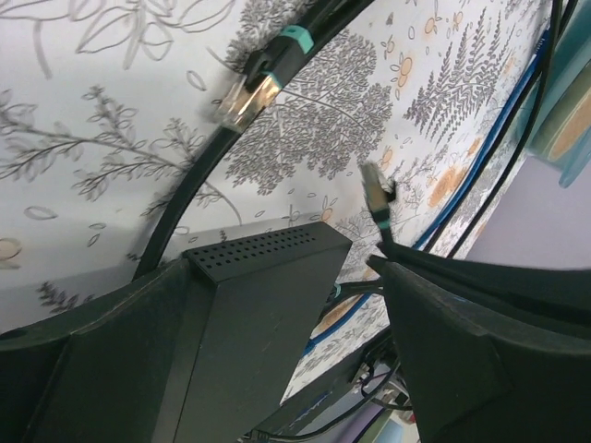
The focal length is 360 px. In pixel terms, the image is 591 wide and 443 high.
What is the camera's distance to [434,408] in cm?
9.7

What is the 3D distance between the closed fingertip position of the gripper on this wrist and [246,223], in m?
0.04

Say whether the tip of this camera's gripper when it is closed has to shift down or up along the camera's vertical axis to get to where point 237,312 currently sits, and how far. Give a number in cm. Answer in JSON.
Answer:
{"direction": "down", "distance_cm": 2.1}

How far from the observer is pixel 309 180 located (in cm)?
19.4

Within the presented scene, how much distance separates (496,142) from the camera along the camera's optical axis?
40.7cm

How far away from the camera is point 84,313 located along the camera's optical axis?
89 mm

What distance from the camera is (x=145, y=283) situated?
0.367ft

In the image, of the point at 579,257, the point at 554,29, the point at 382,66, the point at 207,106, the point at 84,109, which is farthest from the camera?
the point at 579,257

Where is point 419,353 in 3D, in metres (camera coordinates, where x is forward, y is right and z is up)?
(0.108, 0.039, -0.039)

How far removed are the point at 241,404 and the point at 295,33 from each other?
0.20 metres

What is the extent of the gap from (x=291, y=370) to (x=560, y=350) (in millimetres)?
210

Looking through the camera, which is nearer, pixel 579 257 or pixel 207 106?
pixel 207 106

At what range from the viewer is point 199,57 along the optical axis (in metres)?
0.12

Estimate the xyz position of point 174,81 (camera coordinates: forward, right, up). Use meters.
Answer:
(0.113, -0.036, 0.045)

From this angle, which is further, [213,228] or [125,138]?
[213,228]

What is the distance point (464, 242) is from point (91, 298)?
0.62m

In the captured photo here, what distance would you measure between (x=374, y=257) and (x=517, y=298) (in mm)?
80

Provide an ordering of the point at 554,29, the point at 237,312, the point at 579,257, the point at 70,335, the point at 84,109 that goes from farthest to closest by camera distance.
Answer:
the point at 579,257 > the point at 554,29 > the point at 237,312 > the point at 84,109 > the point at 70,335

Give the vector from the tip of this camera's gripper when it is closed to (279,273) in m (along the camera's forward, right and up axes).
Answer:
(0.021, -0.003, -0.005)

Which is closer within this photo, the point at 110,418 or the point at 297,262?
the point at 110,418

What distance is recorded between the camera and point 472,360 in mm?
78

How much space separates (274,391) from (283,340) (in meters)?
0.06

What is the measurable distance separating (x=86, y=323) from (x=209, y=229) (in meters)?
0.08

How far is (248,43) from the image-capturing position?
12.5cm

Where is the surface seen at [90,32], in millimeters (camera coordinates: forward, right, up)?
(91, -50, 49)

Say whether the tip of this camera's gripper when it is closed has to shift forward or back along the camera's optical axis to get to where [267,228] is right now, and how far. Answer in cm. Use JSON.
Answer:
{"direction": "forward", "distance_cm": 4.0}

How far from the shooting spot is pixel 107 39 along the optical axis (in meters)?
0.09
